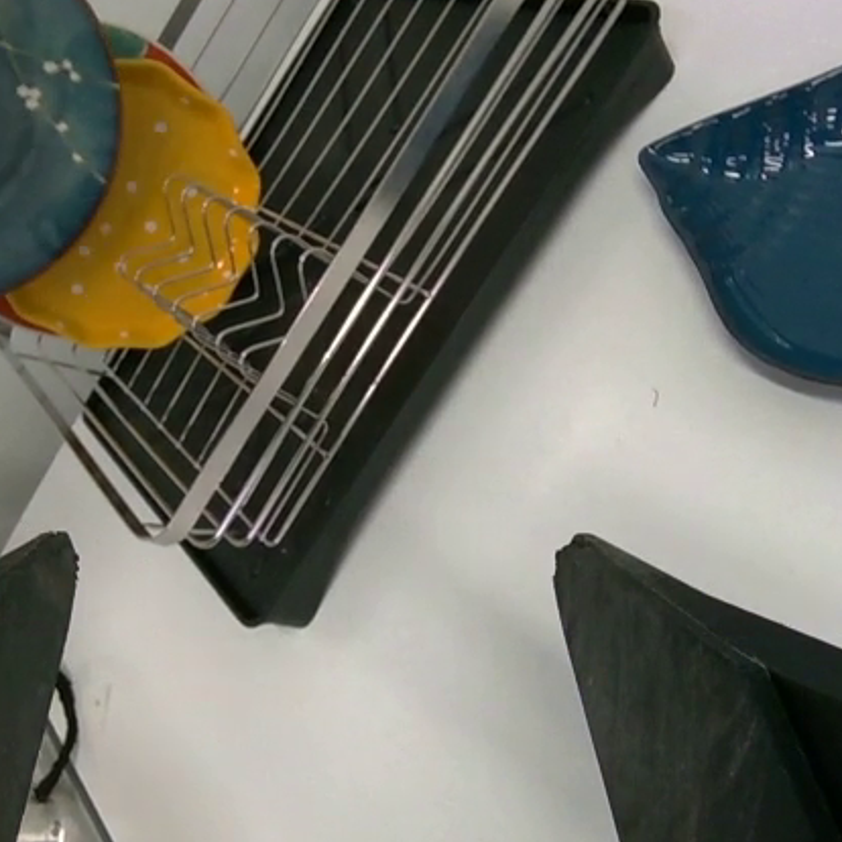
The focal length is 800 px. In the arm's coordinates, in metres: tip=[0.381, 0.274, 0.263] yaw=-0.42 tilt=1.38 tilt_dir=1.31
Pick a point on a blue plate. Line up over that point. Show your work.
Blue plate: pixel (814, 200)
Spot straight below the gripper: (725, 706)
Gap right in the image ≈ 0.092 m
Gap up in the image ≈ 0.210 m
Image right, in the arm's axes = (cos(yaw), sin(yaw)) = (cos(-0.42), sin(-0.42)) = (0.913, -0.408)
Image up, in the arm's axes = (-sin(yaw), cos(yaw)) = (0.408, 0.913)
Move = gap right × image right + gap up × image up = 0.092 × (0.913, -0.408) + 0.210 × (0.408, 0.913) = (0.170, 0.154) m
Target = tip + move = (0.381, 0.274) + (0.170, 0.154) = (0.551, 0.428) m
Length of the move = √(0.170² + 0.154²) = 0.229 m
Lined up before the move (within 0.02 m)? 0.229 ≥ 0.02, so no
